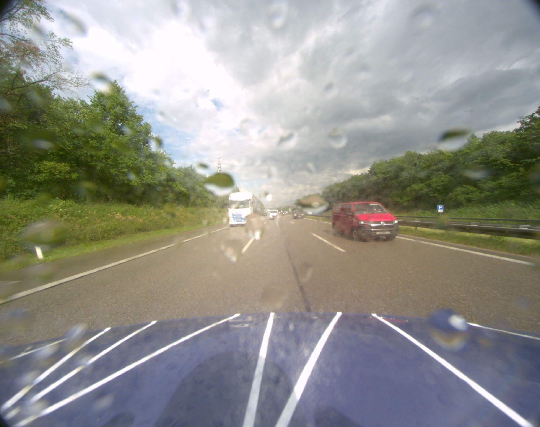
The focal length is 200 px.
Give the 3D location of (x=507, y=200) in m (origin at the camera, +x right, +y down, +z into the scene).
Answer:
(35.56, -1.95, 28.90)

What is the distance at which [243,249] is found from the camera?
8.86 m

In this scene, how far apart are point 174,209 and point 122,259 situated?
793 inches

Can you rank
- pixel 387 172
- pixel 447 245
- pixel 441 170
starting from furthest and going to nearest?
pixel 387 172 > pixel 441 170 > pixel 447 245

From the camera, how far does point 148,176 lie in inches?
862

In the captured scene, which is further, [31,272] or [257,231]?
[257,231]

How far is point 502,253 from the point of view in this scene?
6.31 metres

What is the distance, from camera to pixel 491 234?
22.8 ft

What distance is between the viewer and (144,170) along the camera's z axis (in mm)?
21617

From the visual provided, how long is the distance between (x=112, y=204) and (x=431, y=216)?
47116 millimetres

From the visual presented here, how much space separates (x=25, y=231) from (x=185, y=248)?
7.81 meters

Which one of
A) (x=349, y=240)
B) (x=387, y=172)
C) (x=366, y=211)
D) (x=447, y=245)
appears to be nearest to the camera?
(x=447, y=245)

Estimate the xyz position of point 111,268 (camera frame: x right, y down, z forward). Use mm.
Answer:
(-5124, 1787, 6474)

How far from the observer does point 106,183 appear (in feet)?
71.1

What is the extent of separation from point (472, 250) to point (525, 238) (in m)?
1.35

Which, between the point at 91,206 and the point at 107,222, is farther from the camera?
the point at 91,206

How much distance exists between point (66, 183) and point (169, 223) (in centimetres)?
927

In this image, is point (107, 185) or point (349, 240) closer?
point (349, 240)

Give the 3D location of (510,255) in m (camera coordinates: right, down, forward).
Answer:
(7.60, 1.32, 6.09)

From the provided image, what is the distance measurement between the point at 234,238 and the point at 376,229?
8347mm

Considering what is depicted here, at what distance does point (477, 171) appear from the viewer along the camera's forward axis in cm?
3482

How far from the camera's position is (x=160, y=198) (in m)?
27.6

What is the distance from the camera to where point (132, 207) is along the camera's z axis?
70.3 feet
